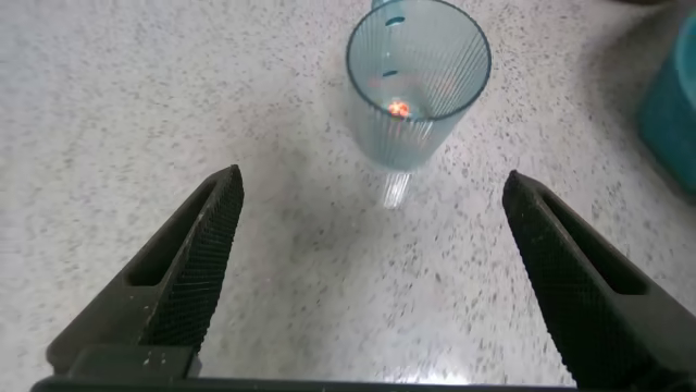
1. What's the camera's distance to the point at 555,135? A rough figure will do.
0.30 m
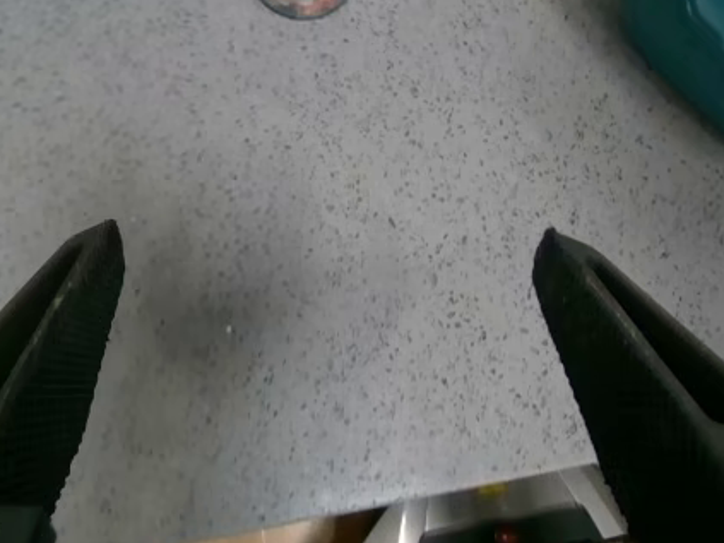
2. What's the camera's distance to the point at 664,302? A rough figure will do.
0.36 m
